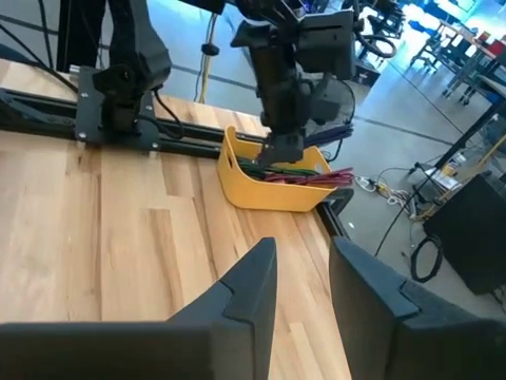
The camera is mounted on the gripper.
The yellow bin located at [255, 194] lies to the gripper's left.
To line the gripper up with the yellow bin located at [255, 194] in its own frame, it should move 3.8 centimetres left and 14.3 centimetres down.
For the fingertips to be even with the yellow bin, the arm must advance 42.1 centimetres.
